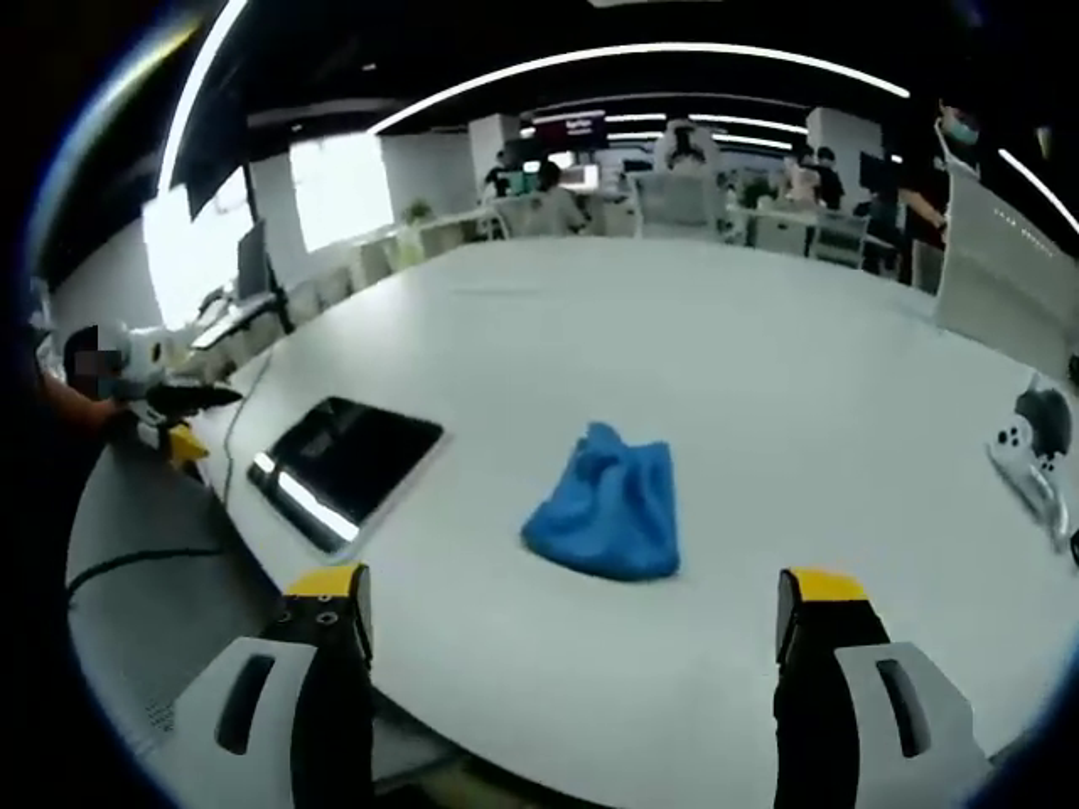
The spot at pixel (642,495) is 1.6 cm above the tabletop.
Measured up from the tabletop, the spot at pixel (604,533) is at 1.5 cm.
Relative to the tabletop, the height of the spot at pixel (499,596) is 0.0 cm.
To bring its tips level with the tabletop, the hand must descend 7.2 cm.
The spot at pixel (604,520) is 1.5 cm above the tabletop.
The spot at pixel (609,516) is 1.5 cm above the tabletop.
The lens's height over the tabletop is 19.3 cm.
